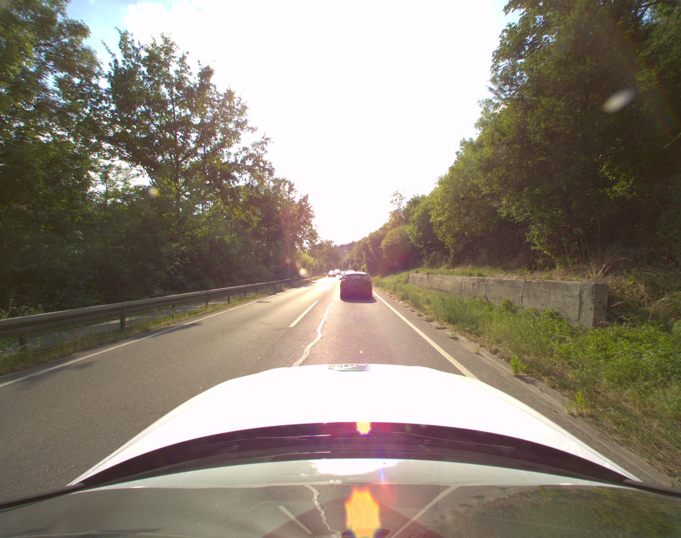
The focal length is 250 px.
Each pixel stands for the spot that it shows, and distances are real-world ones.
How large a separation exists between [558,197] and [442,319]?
15.8ft

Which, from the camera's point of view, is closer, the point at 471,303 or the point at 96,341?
the point at 96,341

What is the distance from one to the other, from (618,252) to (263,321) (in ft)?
30.8

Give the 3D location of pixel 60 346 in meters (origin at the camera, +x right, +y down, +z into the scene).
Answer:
(-5.93, 1.63, 5.30)

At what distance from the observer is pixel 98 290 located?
979cm

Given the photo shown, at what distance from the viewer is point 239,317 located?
28.2 feet

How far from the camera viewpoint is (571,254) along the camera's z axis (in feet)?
25.3

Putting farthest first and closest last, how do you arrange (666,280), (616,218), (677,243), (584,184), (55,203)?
(55,203), (584,184), (616,218), (677,243), (666,280)

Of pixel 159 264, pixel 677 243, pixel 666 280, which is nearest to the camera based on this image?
pixel 666 280

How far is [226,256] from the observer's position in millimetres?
19533

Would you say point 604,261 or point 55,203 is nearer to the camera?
point 604,261

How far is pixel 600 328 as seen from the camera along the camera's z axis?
443 cm

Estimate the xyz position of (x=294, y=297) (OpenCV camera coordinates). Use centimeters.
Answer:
(-293, 173, 1475)

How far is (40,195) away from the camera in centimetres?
717

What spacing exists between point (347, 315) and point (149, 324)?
230 inches

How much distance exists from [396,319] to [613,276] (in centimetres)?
498

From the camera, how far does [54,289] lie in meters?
8.28

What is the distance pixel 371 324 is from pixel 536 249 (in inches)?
234

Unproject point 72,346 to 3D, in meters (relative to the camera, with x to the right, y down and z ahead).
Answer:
(-5.90, 1.69, 5.51)

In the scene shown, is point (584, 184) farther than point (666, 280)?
Yes

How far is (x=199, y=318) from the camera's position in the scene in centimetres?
862

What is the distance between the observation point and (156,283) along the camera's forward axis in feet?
40.8

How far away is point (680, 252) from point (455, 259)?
11.8 m
